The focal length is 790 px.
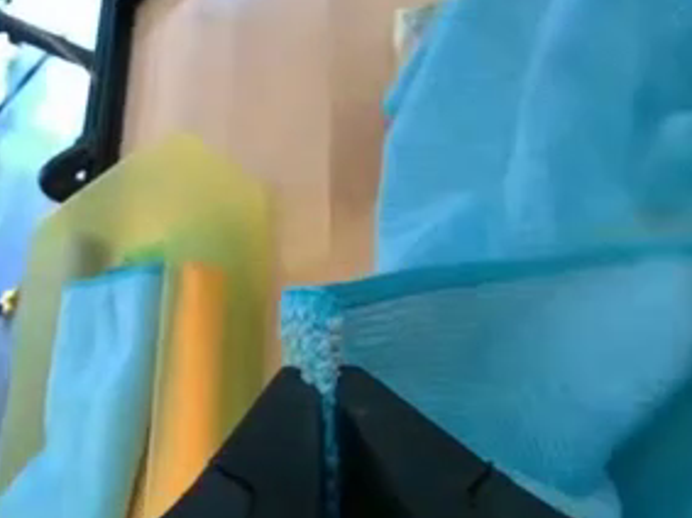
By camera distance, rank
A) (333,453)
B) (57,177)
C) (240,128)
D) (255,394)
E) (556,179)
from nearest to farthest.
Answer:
1. (333,453)
2. (556,179)
3. (255,394)
4. (240,128)
5. (57,177)

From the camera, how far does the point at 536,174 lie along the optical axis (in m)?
0.261

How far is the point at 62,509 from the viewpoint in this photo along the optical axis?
0.377 meters

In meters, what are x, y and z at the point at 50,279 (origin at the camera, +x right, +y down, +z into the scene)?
(-0.196, 0.014, 0.505)

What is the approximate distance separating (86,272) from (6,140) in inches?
140.52

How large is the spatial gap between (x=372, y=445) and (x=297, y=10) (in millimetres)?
442

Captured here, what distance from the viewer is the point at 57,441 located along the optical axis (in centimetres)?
40.8

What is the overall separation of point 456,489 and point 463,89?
0.788 feet

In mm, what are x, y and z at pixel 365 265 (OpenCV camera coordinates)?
(8, 3, 380)

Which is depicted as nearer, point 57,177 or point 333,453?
point 333,453

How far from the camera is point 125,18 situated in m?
0.674

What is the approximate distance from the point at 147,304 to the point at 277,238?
0.081m

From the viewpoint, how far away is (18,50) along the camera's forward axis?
12.900ft

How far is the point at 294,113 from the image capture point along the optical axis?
1.501 ft

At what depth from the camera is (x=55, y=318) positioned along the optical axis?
1.587 ft

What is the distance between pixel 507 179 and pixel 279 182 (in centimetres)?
20.1

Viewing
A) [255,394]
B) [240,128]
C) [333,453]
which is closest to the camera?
[333,453]

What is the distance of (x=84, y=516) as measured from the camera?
36.7cm

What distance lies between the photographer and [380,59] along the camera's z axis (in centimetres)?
41.5

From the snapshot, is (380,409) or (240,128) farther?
(240,128)

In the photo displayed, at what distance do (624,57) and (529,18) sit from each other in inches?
1.59

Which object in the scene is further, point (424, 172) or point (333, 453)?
point (424, 172)

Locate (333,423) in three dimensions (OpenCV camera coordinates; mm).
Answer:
(-2, 19, 91)
